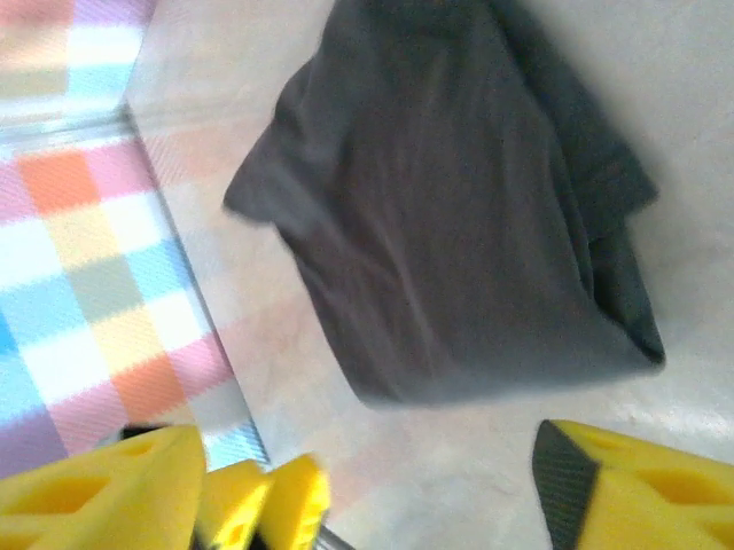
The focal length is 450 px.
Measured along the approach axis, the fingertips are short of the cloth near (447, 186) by 0.133m.
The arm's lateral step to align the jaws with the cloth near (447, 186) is 0.037m right.
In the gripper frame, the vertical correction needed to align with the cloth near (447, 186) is 0.019m up.
